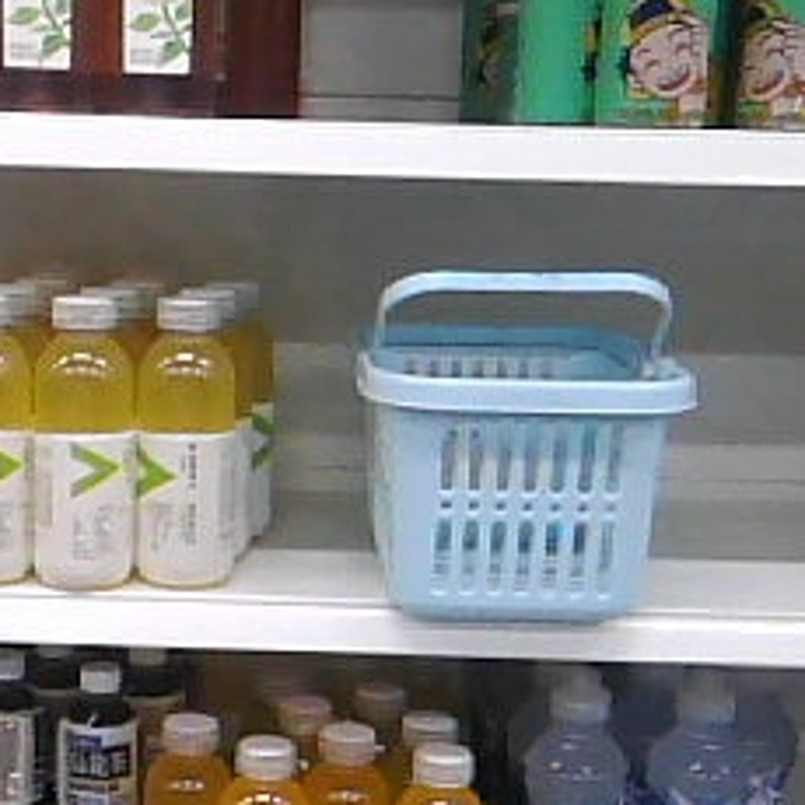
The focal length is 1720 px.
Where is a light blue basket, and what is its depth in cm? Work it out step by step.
Pixel: (516, 435)
Opposite edges: (372, 448), (663, 448)
Size in pixels = 663 − 372 = 291 px
Real size ≈ 17.1 cm
Distance = focal length × real size / size in pixels = 1720 × 17.1 / 291 = 101.1 cm
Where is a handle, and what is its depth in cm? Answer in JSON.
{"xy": [498, 281], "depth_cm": 100.5}
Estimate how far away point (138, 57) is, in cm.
104.7
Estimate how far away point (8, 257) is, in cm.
138.7
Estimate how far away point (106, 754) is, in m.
1.23
